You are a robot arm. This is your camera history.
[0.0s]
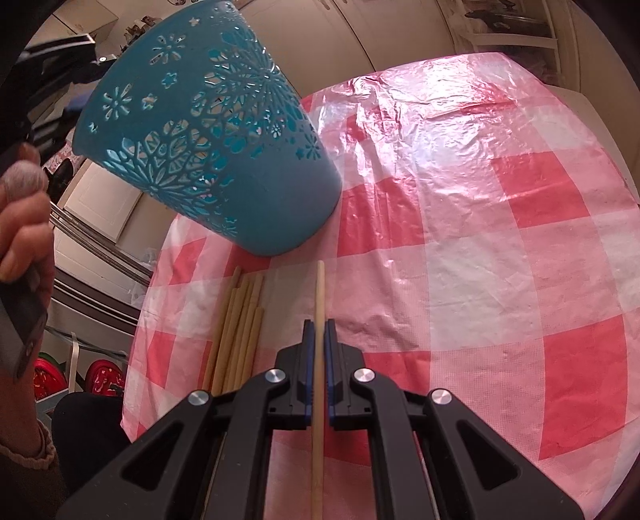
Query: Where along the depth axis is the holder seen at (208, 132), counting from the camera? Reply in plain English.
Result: From the lens, the holder seen at (208, 132) is about 9.1 centimetres away.
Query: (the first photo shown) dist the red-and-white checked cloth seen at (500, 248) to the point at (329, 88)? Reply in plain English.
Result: The real-world distance between the red-and-white checked cloth seen at (500, 248) and the point at (329, 88) is approximately 31.2 centimetres.
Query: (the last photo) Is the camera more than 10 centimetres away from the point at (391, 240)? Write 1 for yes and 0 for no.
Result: 1
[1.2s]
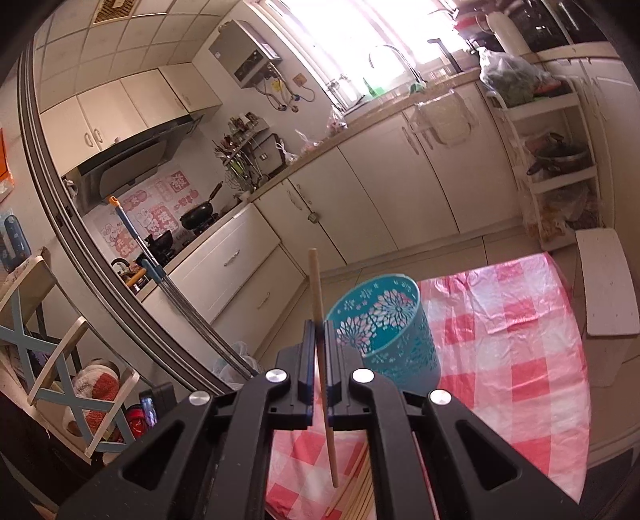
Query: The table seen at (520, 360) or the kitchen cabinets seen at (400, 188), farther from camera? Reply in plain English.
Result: When the table seen at (520, 360) and the kitchen cabinets seen at (400, 188) are compared by camera distance, the farther is the kitchen cabinets.
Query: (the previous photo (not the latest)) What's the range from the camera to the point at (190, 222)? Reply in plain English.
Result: In camera coordinates, the point at (190, 222) has a depth of 29.9 centimetres.
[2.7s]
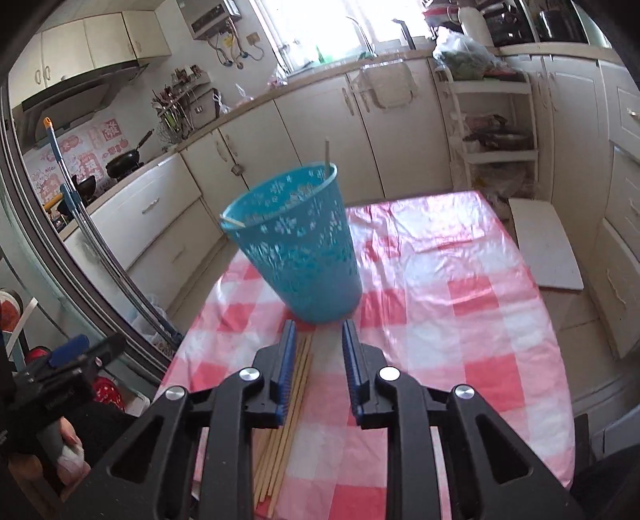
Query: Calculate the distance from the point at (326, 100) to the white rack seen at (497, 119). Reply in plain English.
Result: A straight line from the point at (326, 100) to the white rack seen at (497, 119) would be 75.6 centimetres long.
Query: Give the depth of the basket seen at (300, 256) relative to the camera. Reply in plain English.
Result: In camera coordinates, the basket seen at (300, 256) has a depth of 22.6 centimetres.
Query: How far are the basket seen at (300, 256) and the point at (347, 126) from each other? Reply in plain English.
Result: The vector from the basket seen at (300, 256) to the point at (347, 126) has a length of 101.7 centimetres.
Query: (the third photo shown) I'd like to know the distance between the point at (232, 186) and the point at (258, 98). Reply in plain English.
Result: Taking depth into account, the point at (232, 186) and the point at (258, 98) are 55.6 centimetres apart.
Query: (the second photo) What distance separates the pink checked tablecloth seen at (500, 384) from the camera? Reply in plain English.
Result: The z-distance from the camera to the pink checked tablecloth seen at (500, 384) is 23.3 centimetres.
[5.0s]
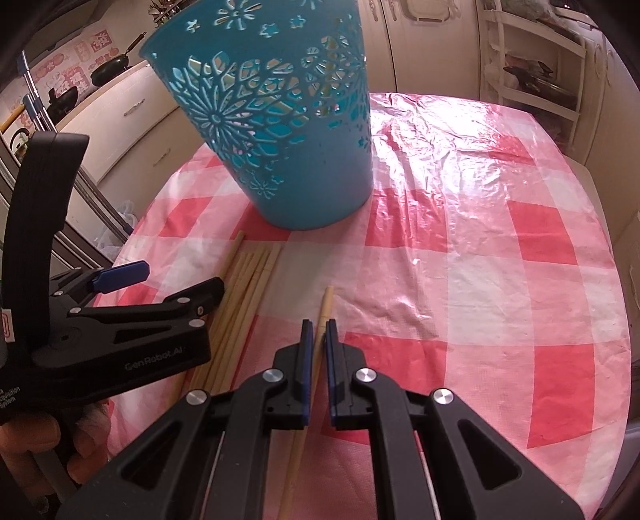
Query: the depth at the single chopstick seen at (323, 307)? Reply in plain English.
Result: The depth at the single chopstick seen at (323, 307) is 13.8 centimetres.
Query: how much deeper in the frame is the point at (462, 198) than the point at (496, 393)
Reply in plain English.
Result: Taking the point at (496, 393) as the reference, the point at (462, 198) is farther away by 7.0 centimetres.
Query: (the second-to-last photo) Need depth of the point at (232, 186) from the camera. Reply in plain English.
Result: The point at (232, 186) is at a depth of 135.1 centimetres.
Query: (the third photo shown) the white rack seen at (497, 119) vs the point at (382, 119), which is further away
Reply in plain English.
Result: For the white rack seen at (497, 119) versus the point at (382, 119), the deeper object is the point at (382, 119).
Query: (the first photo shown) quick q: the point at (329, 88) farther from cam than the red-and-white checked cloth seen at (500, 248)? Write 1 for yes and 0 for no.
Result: 1
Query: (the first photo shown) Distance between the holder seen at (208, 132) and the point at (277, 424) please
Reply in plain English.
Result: The distance of the holder seen at (208, 132) from the point at (277, 424) is about 12.0 centimetres.
